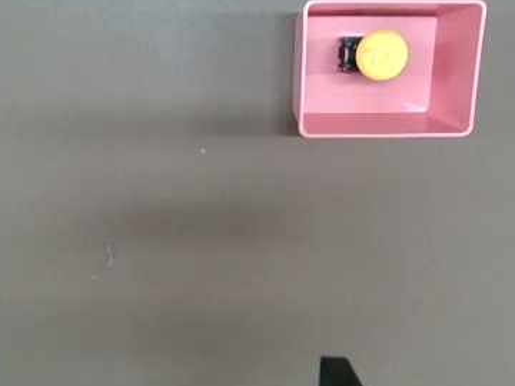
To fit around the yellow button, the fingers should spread 39mm.
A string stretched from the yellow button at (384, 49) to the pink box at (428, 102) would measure 123mm.
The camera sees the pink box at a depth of 518mm.
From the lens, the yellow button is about 423mm away.
